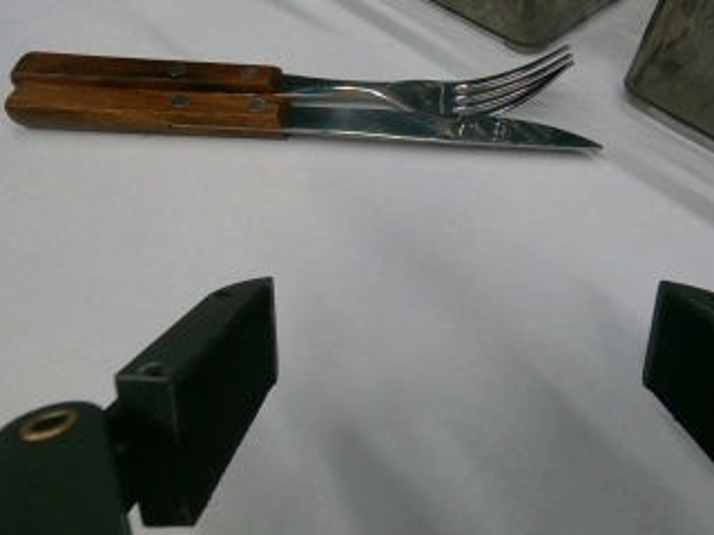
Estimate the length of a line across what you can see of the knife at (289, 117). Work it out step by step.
Physical size ≈ 19.2 cm
Edge pixels: (5, 103), (564, 131)
Size in the image = √((564 - 5)² + (131 - 103)²) = 560 px
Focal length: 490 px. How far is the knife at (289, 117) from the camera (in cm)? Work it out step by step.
Depth = focal length × physical size / size in the image = 490 × 19.2 / 560 = 16.8 cm
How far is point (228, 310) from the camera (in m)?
0.075
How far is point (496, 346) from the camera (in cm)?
12.5
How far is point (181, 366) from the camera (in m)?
0.061
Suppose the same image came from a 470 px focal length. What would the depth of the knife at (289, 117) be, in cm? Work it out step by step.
Depth = focal length × physical size / size in the image = 470 × 19.2 / 560 = 16.1 cm
